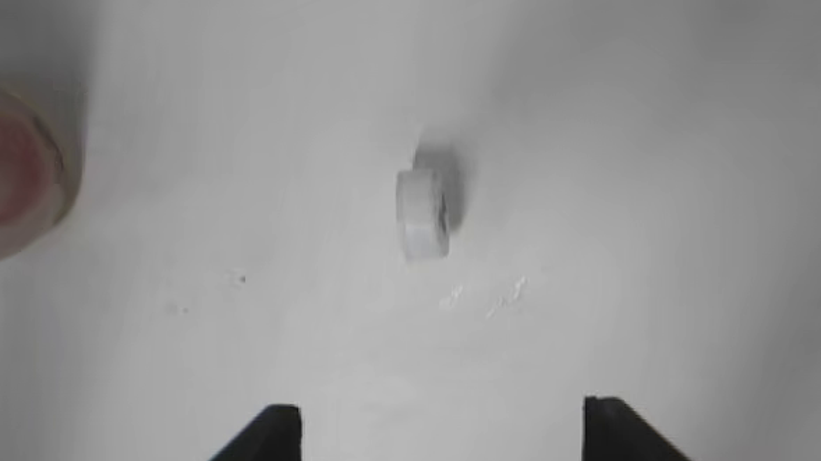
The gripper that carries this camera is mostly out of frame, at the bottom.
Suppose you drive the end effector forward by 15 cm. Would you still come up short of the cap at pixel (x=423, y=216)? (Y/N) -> N.
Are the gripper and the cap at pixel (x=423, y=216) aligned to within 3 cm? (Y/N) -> Y.
